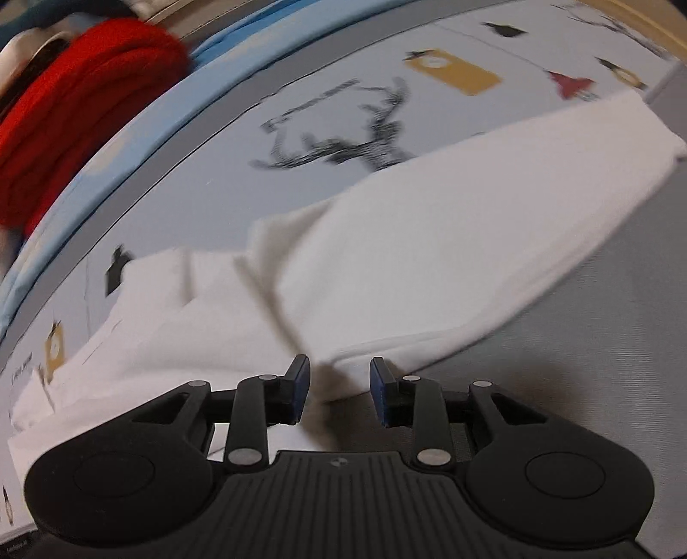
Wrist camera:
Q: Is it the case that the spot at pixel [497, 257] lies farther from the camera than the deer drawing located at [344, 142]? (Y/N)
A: N
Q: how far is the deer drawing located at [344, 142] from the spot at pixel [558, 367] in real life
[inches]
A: 9.9 inches
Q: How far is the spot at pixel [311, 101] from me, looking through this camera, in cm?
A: 32.3 centimetres
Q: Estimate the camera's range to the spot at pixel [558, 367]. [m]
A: 0.155 metres
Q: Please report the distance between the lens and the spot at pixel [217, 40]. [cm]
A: 56.3 centimetres
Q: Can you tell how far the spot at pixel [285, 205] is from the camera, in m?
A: 0.263 metres
